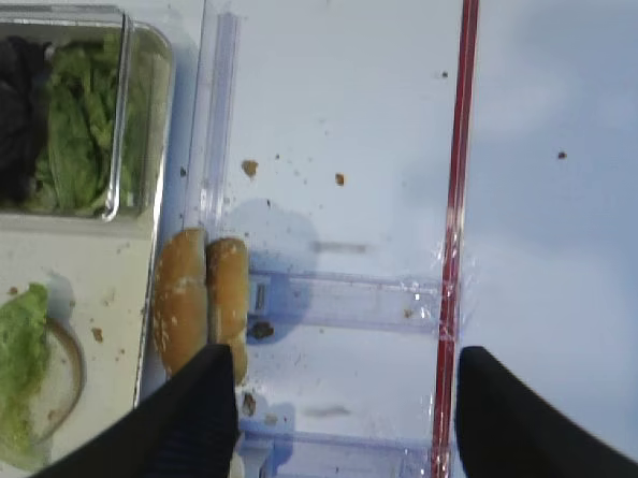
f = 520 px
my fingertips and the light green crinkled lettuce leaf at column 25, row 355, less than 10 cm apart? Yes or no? no
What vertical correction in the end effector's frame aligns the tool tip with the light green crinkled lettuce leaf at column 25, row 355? 11.4 cm down
